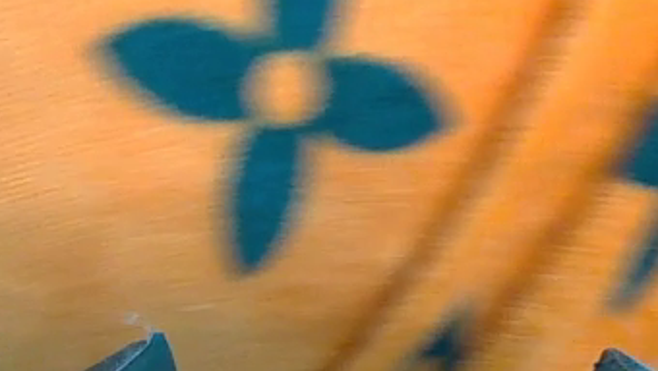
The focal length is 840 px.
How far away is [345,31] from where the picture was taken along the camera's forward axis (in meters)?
0.137

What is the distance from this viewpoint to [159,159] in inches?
5.60

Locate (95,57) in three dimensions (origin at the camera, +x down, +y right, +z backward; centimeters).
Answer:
(-2.0, -3.6, -13.5)

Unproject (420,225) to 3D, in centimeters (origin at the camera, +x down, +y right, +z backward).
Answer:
(0.7, 1.7, -15.3)

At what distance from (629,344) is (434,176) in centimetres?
6.0

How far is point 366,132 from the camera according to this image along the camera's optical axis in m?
0.144

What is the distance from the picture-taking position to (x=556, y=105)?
145mm

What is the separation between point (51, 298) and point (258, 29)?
6.2 cm

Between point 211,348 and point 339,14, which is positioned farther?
point 211,348

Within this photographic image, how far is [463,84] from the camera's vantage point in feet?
0.467

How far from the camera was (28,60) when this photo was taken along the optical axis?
0.441ft

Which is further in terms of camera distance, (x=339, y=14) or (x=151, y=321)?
(x=151, y=321)

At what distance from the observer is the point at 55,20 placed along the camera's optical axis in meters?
0.132

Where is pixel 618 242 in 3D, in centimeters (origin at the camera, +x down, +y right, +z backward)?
(1.1, 5.6, -15.7)

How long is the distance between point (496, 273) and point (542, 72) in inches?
1.59

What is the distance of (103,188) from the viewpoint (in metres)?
0.143

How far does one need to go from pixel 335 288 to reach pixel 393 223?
18 mm

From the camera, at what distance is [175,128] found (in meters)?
0.140

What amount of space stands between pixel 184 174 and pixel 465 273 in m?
0.055
